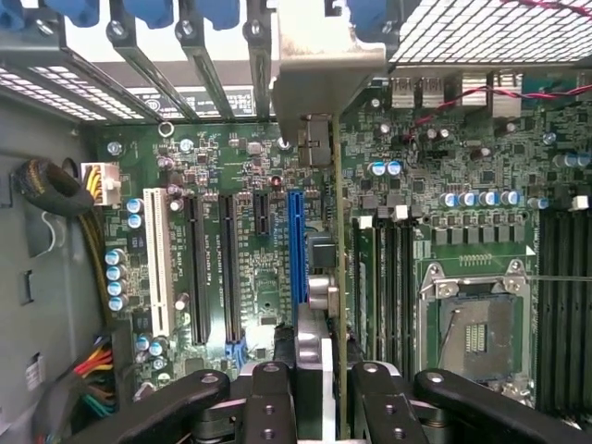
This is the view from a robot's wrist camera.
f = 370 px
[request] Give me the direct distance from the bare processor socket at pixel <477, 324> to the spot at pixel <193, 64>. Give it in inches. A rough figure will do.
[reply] Between the bare processor socket at pixel <477, 324> and the spot at pixel <193, 64>, the distance is 9 in.
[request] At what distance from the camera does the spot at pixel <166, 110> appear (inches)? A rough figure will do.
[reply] The distance from the camera to the spot at pixel <166, 110> comes out to 8 in.
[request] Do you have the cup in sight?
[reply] no
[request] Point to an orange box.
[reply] I'd need a view that shows the orange box, and this one doesn't.
